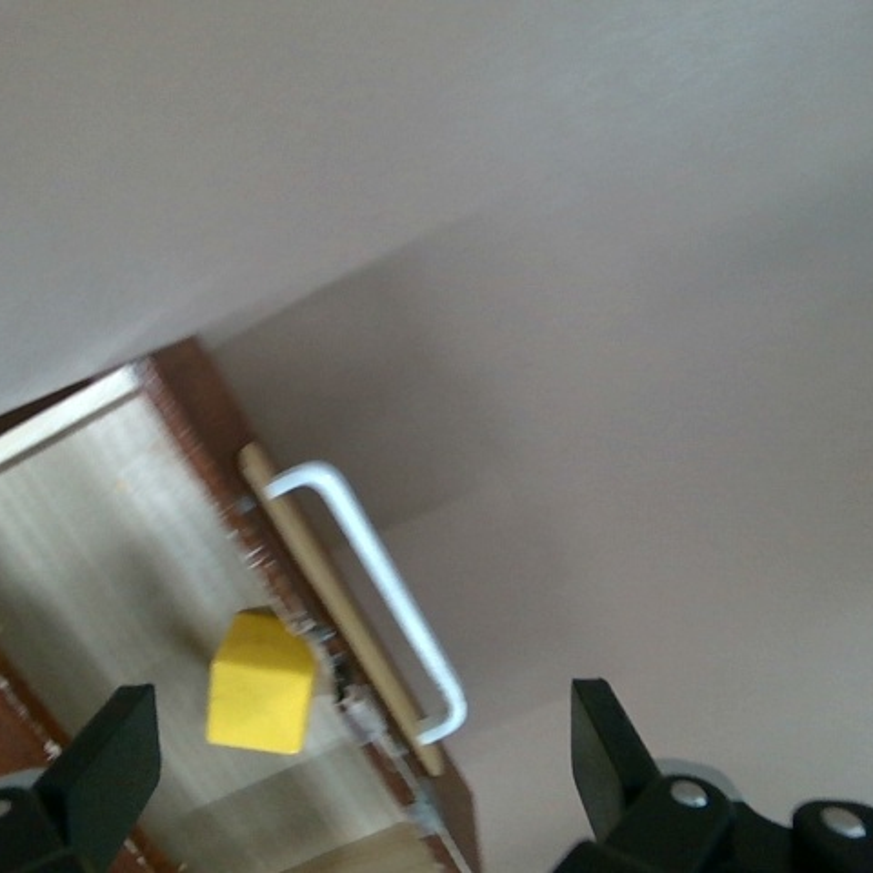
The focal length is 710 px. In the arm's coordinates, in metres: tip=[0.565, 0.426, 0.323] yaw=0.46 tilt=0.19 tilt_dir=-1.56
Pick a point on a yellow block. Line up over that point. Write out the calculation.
Yellow block: pixel (264, 664)
Spot straight below the gripper: (430, 392)
Gap right in the image: about -0.073 m
Gap up in the image: about -0.099 m
Image right, in the arm's axes = (cos(yaw), sin(yaw)) = (cos(0.46), sin(0.46)) = (0.896, 0.444)
Image up, in the arm's axes = (-sin(yaw), cos(yaw)) = (-0.444, 0.896)
Move = gap right * image right + gap up * image up = -0.073 * (0.896, 0.444) + (-0.099) * (-0.444, 0.896) = (-0.021, -0.121) m
Goal = tip + move = (0.565, 0.426) + (-0.021, -0.121) = (0.544, 0.305) m
Length of the move = sqrt((-0.021)^2 + (-0.121)^2) = 0.123 m
Already lined up (within 0.02 m)? 0.123 >= 0.02, so no
